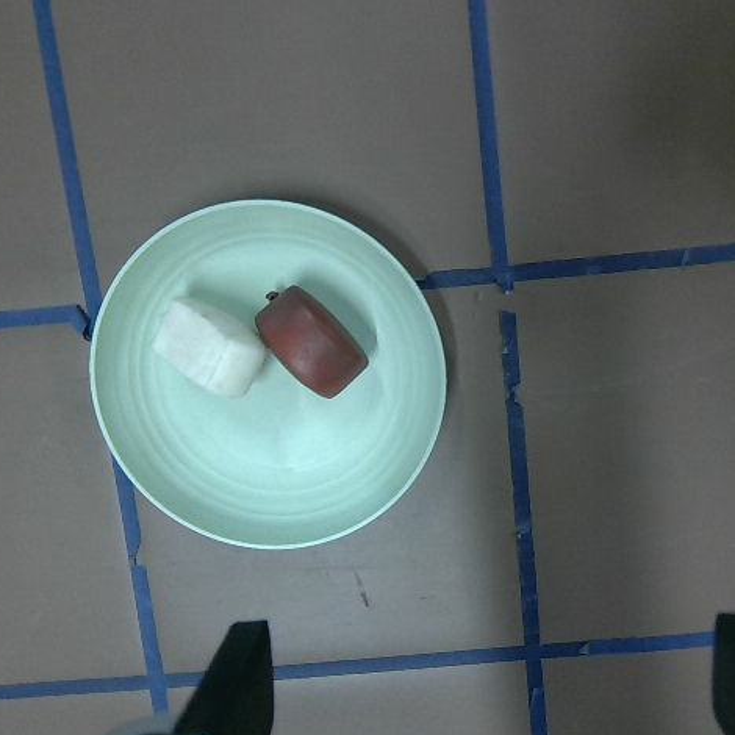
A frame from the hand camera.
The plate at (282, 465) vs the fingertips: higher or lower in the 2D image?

In the 2D image, the plate at (282, 465) appears higher than the fingertips.

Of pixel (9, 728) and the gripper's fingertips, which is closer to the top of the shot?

The gripper's fingertips are closer to the top edge than pixel (9, 728).

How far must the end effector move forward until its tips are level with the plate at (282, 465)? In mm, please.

Around 278 millimetres to go.

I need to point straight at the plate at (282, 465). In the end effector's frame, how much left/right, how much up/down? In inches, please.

Move 4.1 inches to the left and 1.1 inches down.

